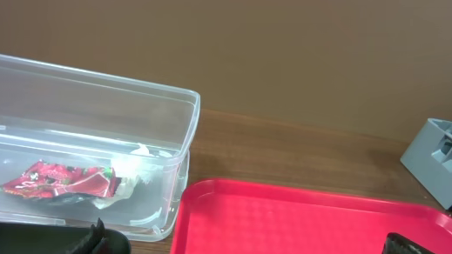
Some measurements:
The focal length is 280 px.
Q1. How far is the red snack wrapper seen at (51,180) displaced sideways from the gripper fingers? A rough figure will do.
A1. Something like 19 centimetres left.

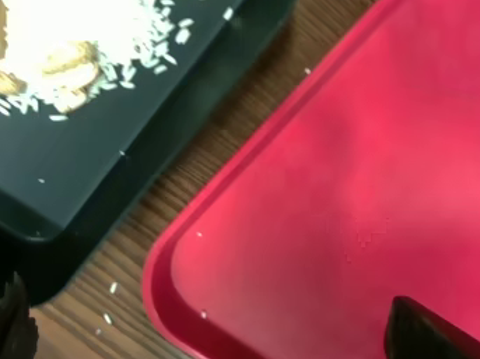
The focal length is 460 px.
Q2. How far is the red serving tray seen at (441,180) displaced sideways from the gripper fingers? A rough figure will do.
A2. Something like 12 centimetres right.

